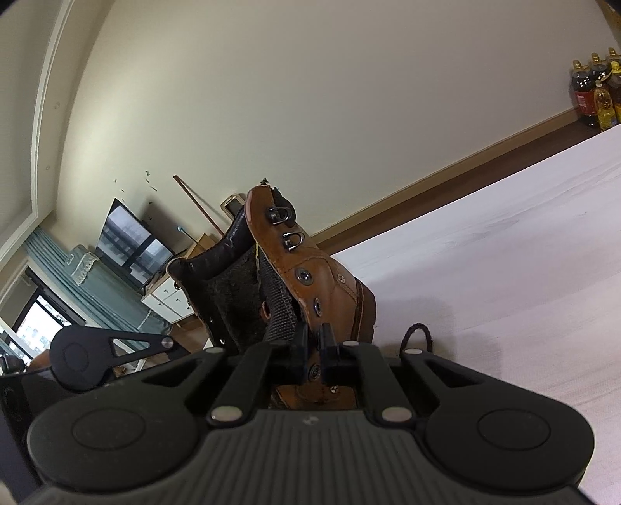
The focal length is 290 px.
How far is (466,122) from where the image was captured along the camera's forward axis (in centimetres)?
122.7

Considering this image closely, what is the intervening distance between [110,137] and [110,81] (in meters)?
0.48

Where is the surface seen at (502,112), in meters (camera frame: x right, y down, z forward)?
(0.991, -0.814, 1.113)

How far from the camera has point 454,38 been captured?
921 mm

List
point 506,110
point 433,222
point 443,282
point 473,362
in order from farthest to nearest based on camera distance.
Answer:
point 506,110 > point 433,222 > point 443,282 > point 473,362

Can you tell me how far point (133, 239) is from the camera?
2.37 meters

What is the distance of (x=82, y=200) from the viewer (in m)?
2.21

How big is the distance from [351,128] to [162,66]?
4.016 feet

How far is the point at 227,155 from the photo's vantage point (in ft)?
5.56

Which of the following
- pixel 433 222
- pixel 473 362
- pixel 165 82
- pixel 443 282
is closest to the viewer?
pixel 473 362

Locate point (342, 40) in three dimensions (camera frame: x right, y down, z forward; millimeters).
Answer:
(144, -1098, 1076)

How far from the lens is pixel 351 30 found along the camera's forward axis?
3.373 ft

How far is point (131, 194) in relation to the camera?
2060mm

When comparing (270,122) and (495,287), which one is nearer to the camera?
(495,287)

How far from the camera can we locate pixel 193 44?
1162 mm

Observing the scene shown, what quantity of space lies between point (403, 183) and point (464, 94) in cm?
65.3

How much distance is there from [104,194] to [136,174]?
572 mm

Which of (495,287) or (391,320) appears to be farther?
(391,320)

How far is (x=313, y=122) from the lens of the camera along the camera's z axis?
1446 millimetres

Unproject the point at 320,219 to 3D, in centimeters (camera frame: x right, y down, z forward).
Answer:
(4.7, -32.8, 193.5)

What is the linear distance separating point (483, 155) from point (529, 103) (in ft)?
1.44

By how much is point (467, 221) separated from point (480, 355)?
0.486 ft
